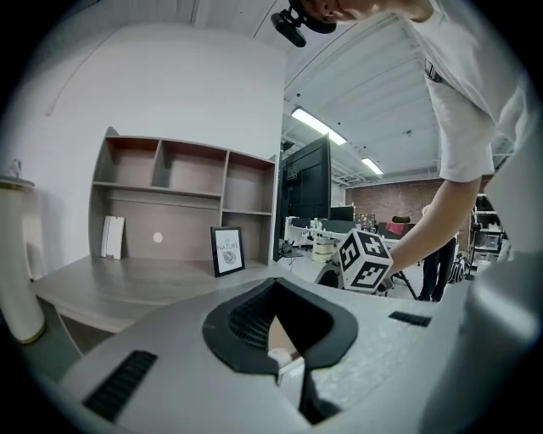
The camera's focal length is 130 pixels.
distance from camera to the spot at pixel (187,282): 38.1 cm
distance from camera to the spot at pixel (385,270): 15.5 cm
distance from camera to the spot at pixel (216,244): 49.4 cm
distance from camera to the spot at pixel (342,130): 230.7 cm
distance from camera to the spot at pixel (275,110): 80.0 cm
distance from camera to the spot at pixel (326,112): 187.5 cm
